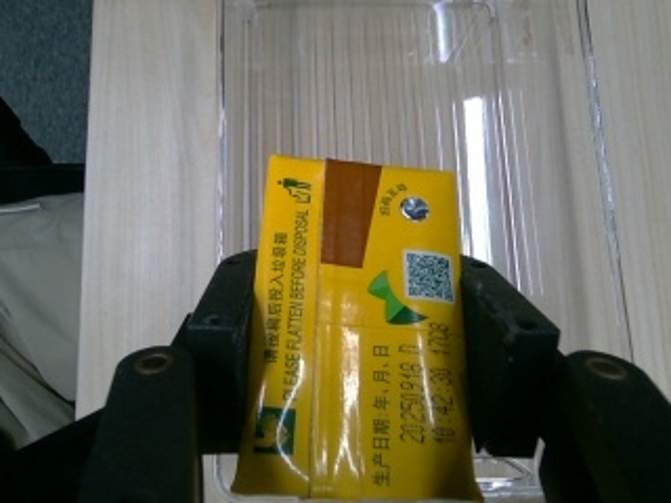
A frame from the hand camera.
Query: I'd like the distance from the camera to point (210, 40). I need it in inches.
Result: 10.5 inches
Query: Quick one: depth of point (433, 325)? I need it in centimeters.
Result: 7.4 centimeters
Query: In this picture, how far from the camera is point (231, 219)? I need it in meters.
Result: 0.250 meters
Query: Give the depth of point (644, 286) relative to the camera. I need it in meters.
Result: 0.263 meters
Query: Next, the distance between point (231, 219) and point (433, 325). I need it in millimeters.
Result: 193 millimeters
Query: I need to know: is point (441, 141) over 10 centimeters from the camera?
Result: yes
